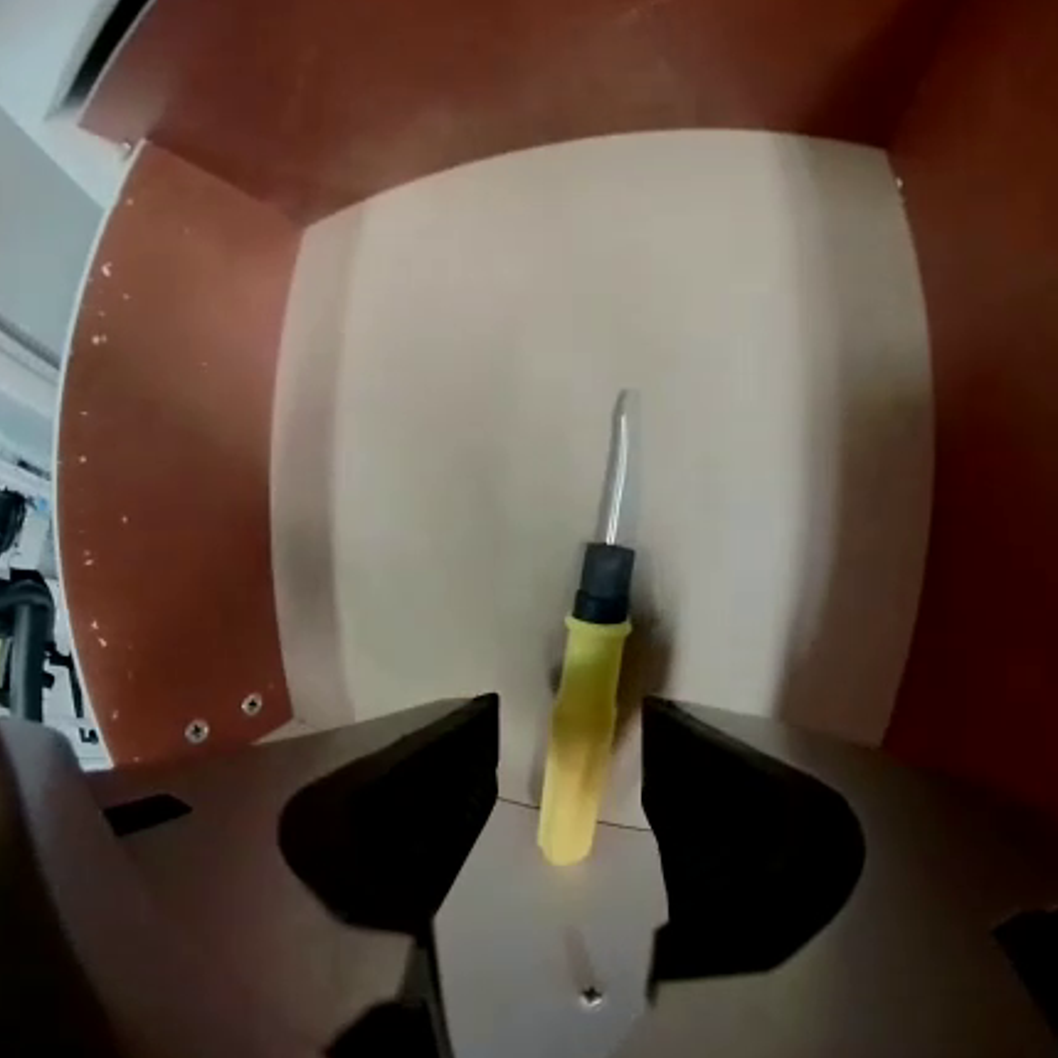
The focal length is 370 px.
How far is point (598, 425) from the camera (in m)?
0.116
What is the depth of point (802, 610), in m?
0.104
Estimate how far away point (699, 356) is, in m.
0.108
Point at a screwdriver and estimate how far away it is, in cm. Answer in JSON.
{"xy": [598, 625], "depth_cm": 10.8}
